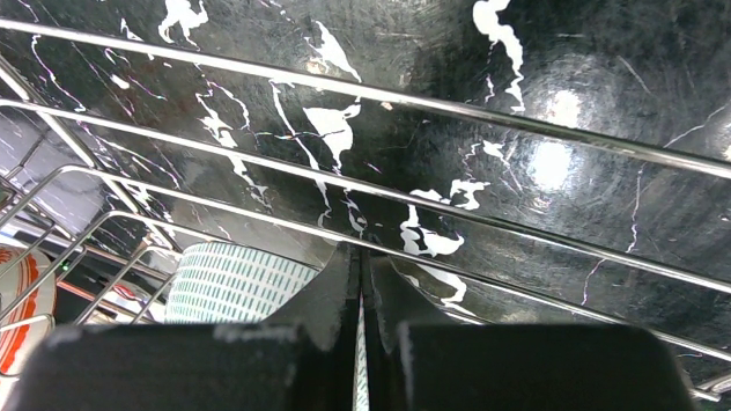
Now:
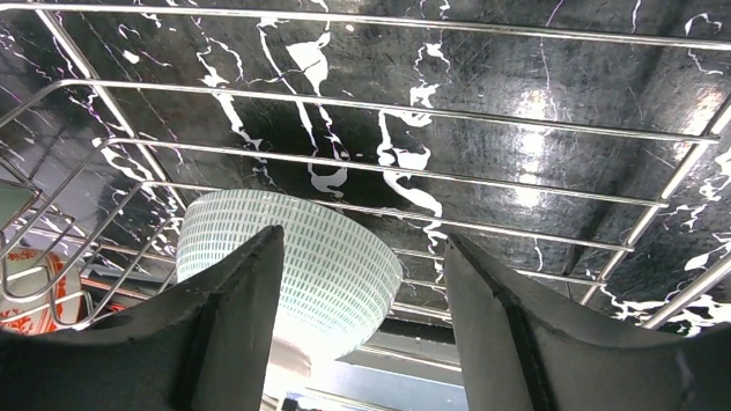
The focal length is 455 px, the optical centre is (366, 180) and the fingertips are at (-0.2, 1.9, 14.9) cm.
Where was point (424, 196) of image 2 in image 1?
[448, 275]
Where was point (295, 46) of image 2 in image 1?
[315, 110]
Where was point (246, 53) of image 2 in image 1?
[255, 106]
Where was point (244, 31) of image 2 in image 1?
[253, 84]
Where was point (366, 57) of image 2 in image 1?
[402, 138]
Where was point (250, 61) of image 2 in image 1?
[259, 115]
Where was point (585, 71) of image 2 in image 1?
[692, 209]
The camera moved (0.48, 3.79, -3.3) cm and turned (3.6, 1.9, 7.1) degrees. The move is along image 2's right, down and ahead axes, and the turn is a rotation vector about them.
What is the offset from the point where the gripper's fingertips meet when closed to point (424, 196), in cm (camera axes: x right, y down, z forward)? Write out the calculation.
Same point in image 1: (448, 275)
Lens distortion: small
Corrected for the turn = (448, 275) rotated by (-3.6, -1.9, -7.1) degrees = (447, 294)
Disparity in y = 294 − 196 = 98 px
Pixels from centre = 294 − 180 = 114 px
Depth = (focal length × move down − pixels from centre × move ahead) ÷ disparity = (455 × 3.79 − 114 × (-3.3)) ÷ 98 = (1724.45 − (-376.2)) ÷ 98 = 2100.65 ÷ 98 = 21.4 cm
Right of the camera = (x − centre x) × depth ÷ focal length = (424 − 366) × 21.4 ÷ 455 = 2.7 cm
Down from the camera = (y − centre y) × depth ÷ focal length = (196 − 180) × 21.4 ÷ 455 = 0.8 cm
From the fingertips = (right, down, depth) − fingertips = (2.7, 0.8, 21.4) − (-0.2, 1.9, 14.9) = (2.9, -1.1, 6.5) cm
Between the fingers? no
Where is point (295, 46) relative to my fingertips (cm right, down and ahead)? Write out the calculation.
Same point in image 1: (315, 110)
Lens distortion: small
Corrected for the turn = (315, 110) rotated by (-3.6, -1.9, -7.1) degrees = (294, 146)
Disparity in y = 146 − 46 = 100 px
Pixels from centre = 146 − 180 = -34 px
Depth = (focal length × move down − pixels from centre × move ahead) ÷ disparity = (455 × 3.79 − (-34) × (-3.3)) ÷ 100 = (1724.45 − 112.2) ÷ 100 = 1612.25 ÷ 100 = 16.1 cm
Right of the camera = (x − centre x) × depth ÷ focal length = (295 − 366) × 16.1 ÷ 455 = -2.5 cm
Down from the camera = (y − centre y) × depth ÷ focal length = (46 − 180) × 16.1 ÷ 455 = -4.7 cm
From the fingertips = (right, down, depth) − fingertips = (-2.5, -4.7, 16.1) − (-0.2, 1.9, 14.9) = (-2.3, -6.6, 1.2) cm
Between the fingers? no
